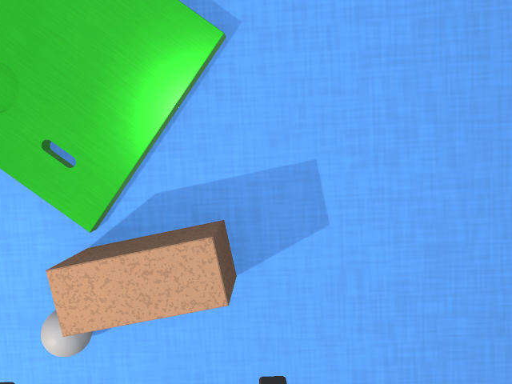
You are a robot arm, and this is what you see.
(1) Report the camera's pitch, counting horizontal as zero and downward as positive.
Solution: 84°
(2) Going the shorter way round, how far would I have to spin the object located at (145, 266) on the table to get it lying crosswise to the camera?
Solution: 12°
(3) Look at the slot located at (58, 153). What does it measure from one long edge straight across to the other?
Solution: 1.0 centimeters
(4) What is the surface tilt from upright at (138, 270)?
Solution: 90°
